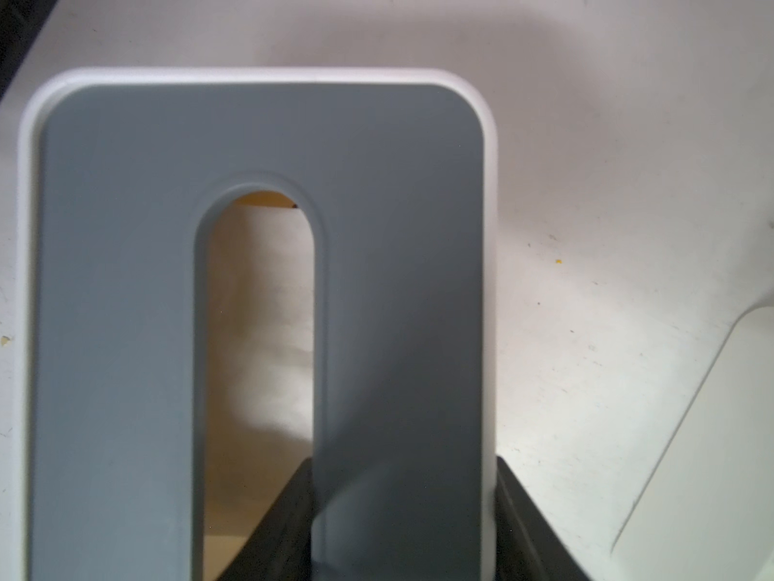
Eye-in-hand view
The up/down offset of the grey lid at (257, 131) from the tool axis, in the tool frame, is eighty-four millimetres up.
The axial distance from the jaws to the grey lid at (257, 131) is twenty-five millimetres.
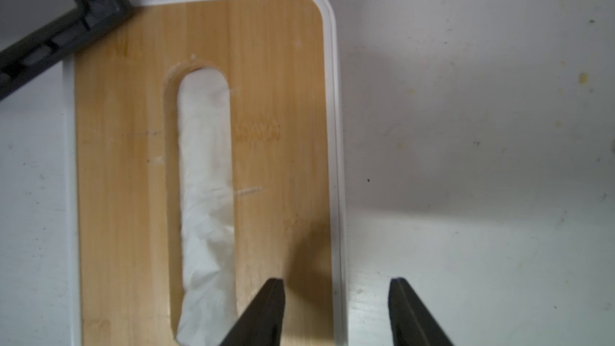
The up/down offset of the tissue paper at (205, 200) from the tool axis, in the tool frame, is sixteen millimetres up.
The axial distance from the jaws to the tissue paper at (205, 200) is thirty-two millimetres.
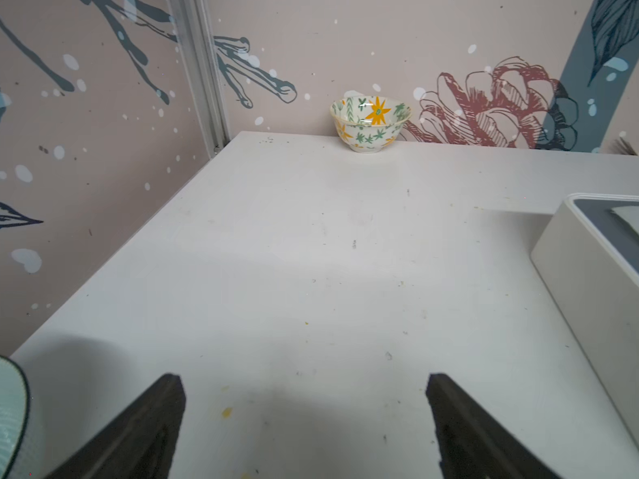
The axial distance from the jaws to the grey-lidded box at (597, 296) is eighty-one millimetres.
